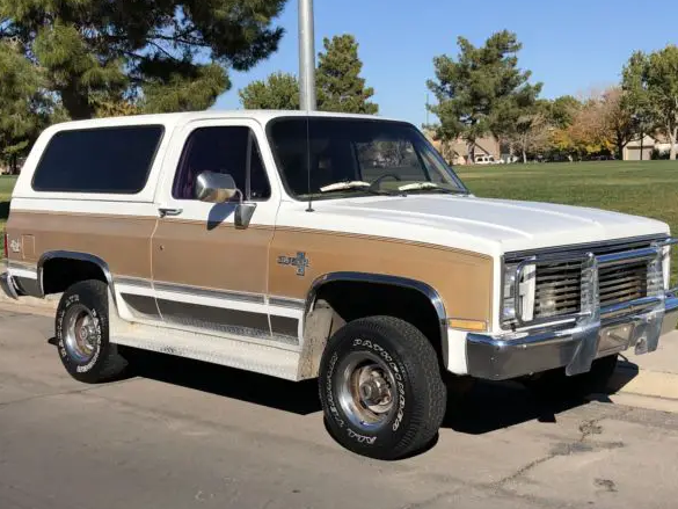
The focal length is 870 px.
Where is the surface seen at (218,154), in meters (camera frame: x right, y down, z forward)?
(-0.85, -0.71, 6.12)

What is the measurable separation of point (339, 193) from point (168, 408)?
210 centimetres

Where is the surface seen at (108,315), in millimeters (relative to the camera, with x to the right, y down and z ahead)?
(-1811, 482, 6778)

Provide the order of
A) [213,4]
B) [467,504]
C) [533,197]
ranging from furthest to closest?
[533,197] → [213,4] → [467,504]

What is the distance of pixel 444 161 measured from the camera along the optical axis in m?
6.73

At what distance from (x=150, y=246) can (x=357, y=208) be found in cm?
174

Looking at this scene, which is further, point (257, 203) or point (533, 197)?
point (533, 197)

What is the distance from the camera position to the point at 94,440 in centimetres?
565

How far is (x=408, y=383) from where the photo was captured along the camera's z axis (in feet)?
15.9

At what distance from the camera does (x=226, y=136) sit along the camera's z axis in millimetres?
6078

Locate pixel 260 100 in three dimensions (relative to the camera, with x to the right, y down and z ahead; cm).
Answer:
(-703, -1375, 7710)

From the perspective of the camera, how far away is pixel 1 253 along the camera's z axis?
16.3 meters

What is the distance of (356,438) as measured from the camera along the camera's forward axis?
5187 millimetres

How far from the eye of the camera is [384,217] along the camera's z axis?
5.09 meters

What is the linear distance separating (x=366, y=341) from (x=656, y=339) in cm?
186

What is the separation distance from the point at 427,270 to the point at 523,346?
65 cm

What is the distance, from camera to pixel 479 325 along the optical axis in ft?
14.9

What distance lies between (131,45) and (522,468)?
15043 millimetres

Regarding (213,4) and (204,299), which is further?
(213,4)

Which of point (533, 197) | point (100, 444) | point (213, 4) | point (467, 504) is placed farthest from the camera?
point (533, 197)

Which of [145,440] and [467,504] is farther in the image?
[145,440]

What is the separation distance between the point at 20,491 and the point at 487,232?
291 cm

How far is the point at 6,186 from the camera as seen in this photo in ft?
166
